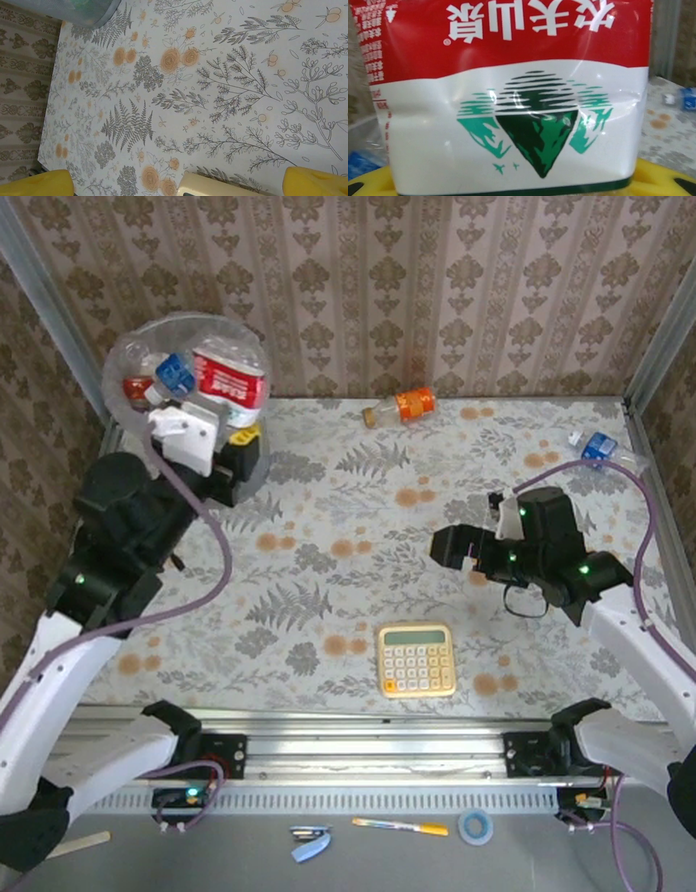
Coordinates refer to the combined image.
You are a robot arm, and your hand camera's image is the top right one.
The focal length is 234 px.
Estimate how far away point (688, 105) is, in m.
0.664
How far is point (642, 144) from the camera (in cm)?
61.4
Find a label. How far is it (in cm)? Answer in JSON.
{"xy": [511, 57], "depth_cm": 5.8}
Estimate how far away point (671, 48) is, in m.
0.838
